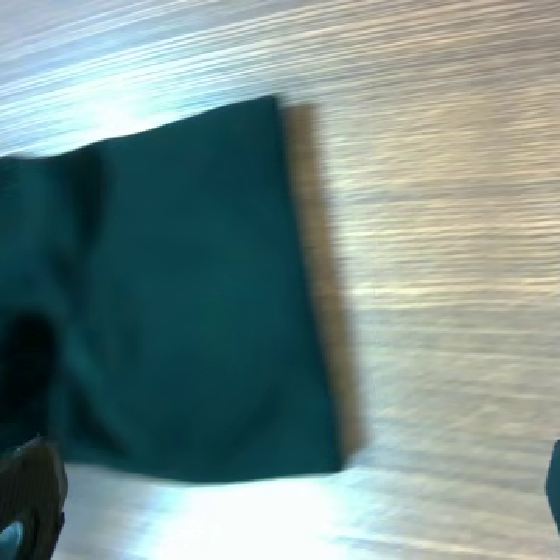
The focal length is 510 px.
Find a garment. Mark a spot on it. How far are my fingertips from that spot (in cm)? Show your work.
Where the fingertips would meet: pixel (316, 464), depth ≈ 9.5 cm
Garment: pixel (67, 290), depth ≈ 30.6 cm
Ahead = object depth − fingertip depth = 30.6 − 9.5 = 21.1 cm
Right of the fingertips ≈ -15.1 cm
Down from the fingertips ≈ -2.8 cm
Total distance = √(ahead² + right² + down²) = √(21.1² + (-15.1)² + (-2.8)²) = 26.1 cm
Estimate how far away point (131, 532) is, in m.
0.315
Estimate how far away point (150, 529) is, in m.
0.310
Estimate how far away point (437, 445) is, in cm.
24.5
